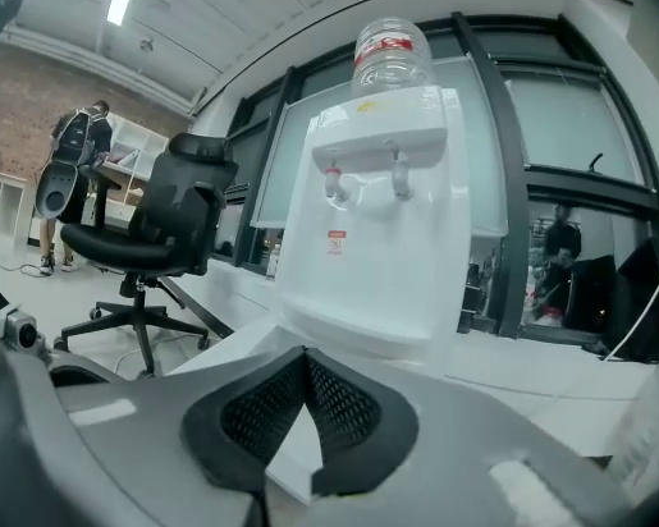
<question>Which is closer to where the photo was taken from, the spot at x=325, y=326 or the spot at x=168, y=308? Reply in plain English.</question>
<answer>Of the two, the spot at x=325, y=326 and the spot at x=168, y=308, the one nearest the camera is the spot at x=325, y=326.</answer>
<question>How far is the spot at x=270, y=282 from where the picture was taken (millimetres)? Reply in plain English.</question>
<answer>The photo places the spot at x=270, y=282 at a depth of 1025 mm.</answer>
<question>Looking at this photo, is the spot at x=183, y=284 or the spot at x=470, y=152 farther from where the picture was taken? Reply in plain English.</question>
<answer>Of the two, the spot at x=183, y=284 and the spot at x=470, y=152, the farther is the spot at x=183, y=284.</answer>
